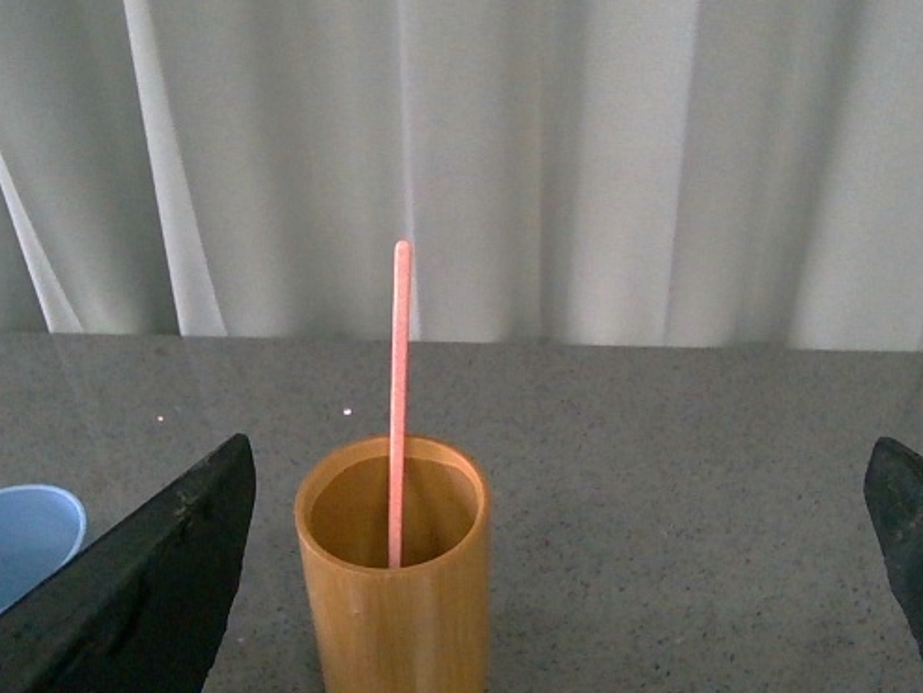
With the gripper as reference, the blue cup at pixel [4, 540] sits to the left.
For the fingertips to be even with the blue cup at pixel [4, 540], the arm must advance 0.170 m.
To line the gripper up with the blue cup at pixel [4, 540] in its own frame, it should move 0.240 m left and 0.213 m down.
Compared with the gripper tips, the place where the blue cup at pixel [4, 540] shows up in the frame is lower.
